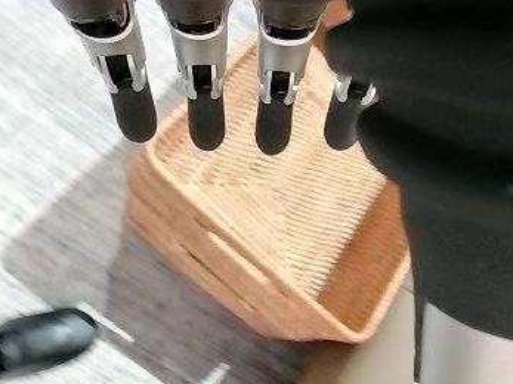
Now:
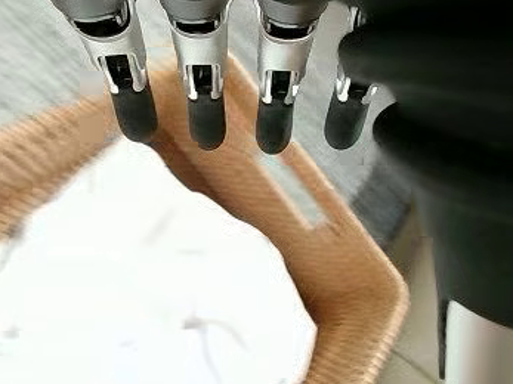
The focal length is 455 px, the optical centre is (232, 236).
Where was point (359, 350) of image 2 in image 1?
hidden
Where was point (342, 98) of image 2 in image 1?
on the gripper
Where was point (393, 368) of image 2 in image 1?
hidden
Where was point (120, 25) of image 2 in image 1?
on the gripper
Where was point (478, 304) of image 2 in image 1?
on the gripper
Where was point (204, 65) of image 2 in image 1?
on the gripper
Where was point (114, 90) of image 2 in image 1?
on the gripper
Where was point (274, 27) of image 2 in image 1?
on the gripper
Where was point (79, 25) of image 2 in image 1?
on the gripper
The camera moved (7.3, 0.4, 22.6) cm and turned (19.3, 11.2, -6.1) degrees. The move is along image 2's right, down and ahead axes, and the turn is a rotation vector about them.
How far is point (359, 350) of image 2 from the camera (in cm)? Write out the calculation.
Same point in image 1: hidden, so can't triangulate
Depth ~ 35.9 cm
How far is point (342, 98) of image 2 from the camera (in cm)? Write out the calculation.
Same point in image 1: it moves with the camera, so can't triangulate
Depth ~ 14.7 cm
